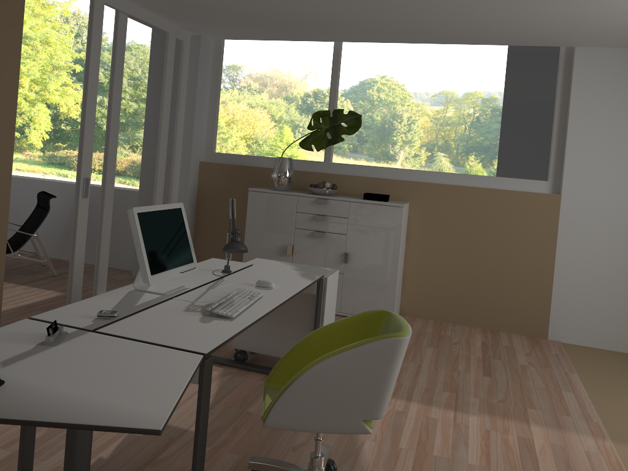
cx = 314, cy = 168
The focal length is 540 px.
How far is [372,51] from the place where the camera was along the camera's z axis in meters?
5.43

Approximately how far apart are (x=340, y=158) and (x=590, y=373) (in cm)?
284

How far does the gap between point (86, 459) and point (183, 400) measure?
1404mm

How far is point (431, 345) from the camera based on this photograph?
4.40 m

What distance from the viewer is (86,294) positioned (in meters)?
4.43

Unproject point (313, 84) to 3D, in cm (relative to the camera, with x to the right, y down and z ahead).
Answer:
(0, -87, 561)

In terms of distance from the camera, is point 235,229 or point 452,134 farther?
point 452,134

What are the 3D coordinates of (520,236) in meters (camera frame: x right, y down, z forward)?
(1.89, 0.62, 4.92)

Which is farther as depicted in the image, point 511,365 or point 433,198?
point 433,198

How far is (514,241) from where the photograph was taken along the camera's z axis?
4.93 m

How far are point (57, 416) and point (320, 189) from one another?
3.77 metres

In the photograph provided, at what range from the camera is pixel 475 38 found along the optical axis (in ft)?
15.7

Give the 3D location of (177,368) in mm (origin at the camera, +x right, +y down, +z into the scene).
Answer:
(-457, 669, 1809)

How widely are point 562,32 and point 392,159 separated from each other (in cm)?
187

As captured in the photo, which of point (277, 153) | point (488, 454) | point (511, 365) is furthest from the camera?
point (277, 153)

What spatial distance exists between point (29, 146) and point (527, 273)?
11157mm

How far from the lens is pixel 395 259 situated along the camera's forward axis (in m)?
4.87

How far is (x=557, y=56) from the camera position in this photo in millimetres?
4942

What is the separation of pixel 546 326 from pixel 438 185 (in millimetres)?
1576

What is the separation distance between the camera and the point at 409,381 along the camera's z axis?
11.9 ft

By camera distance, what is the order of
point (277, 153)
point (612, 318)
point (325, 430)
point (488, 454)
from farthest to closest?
1. point (277, 153)
2. point (612, 318)
3. point (488, 454)
4. point (325, 430)

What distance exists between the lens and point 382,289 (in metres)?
4.90

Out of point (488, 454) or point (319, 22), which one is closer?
point (488, 454)
